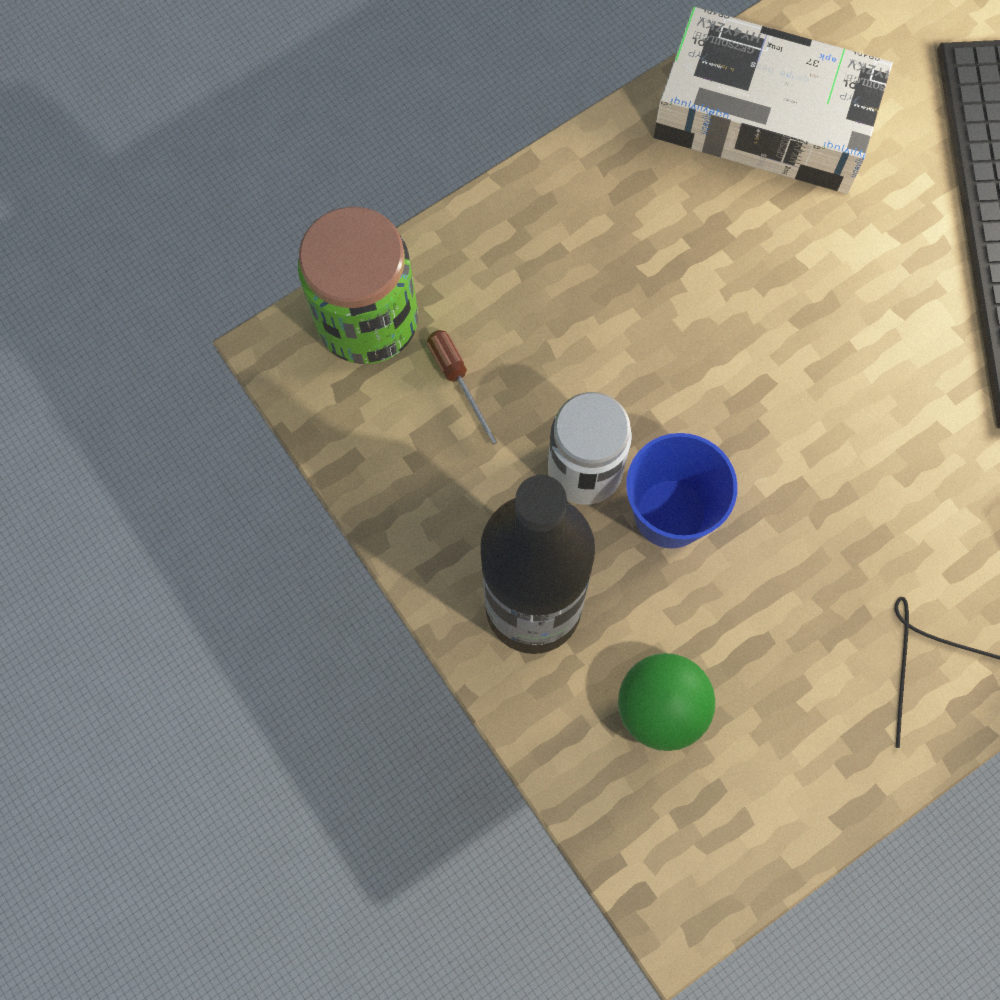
nearer the camera, the ball @ 666,702 or the box @ 771,100 ... the ball
the jar @ 589,447 camera depth ... 100.9 cm
the screwdriver @ 454,370 z distance from camera ... 112.2 cm
